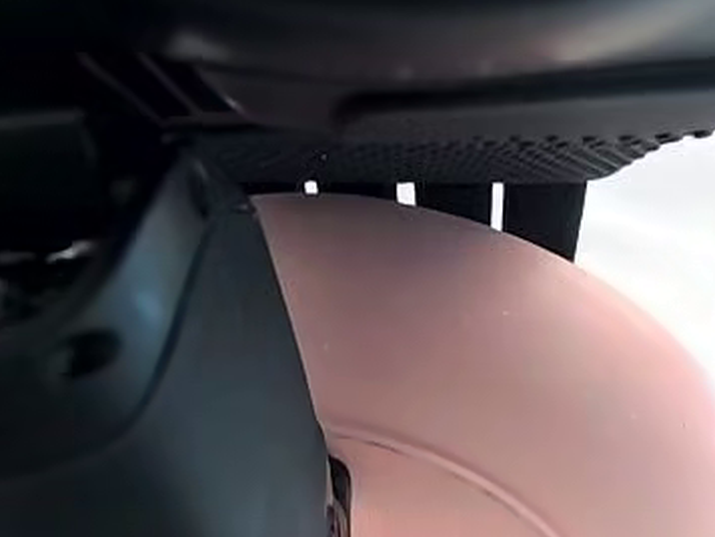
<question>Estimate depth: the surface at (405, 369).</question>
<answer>Depth: 0.122 metres.</answer>
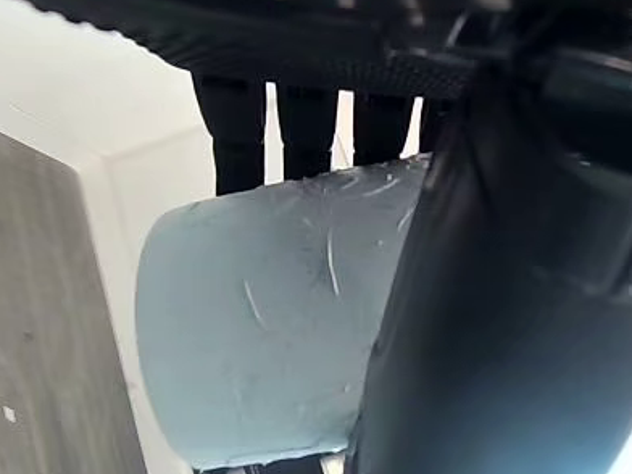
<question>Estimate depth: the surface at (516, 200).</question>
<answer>Depth: 0.051 metres.</answer>
